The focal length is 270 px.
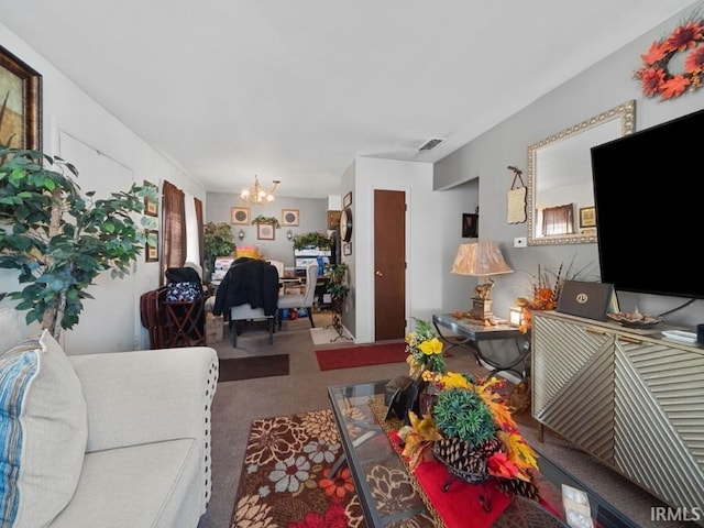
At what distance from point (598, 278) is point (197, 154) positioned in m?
4.26

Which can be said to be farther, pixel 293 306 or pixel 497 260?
pixel 293 306

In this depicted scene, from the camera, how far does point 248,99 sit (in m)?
2.20

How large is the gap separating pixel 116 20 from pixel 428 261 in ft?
11.6

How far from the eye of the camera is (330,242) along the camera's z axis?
19.2 ft

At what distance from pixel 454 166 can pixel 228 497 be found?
357cm

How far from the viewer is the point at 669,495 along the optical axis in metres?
1.10

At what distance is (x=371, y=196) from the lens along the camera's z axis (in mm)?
3562

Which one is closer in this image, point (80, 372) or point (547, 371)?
point (80, 372)

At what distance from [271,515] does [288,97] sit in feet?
8.77

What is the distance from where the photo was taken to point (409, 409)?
124cm

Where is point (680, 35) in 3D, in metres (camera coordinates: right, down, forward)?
(1.65, -1.15, 1.35)

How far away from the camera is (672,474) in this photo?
109 centimetres

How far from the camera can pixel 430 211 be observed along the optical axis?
12.3 ft

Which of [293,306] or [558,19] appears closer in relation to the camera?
[558,19]

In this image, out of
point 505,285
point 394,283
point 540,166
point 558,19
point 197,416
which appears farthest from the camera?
point 394,283

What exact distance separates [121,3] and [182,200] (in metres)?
2.94

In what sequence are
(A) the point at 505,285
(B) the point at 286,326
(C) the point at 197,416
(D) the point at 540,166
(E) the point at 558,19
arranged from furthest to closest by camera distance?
(B) the point at 286,326 > (A) the point at 505,285 > (D) the point at 540,166 > (E) the point at 558,19 > (C) the point at 197,416

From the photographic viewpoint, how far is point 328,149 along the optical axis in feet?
10.8

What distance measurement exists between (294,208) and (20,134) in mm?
4686

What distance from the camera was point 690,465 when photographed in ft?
3.41

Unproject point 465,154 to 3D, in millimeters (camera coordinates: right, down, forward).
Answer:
(1307, -1256, 3086)

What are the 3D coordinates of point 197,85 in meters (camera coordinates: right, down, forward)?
(-1.16, -1.34, 2.02)
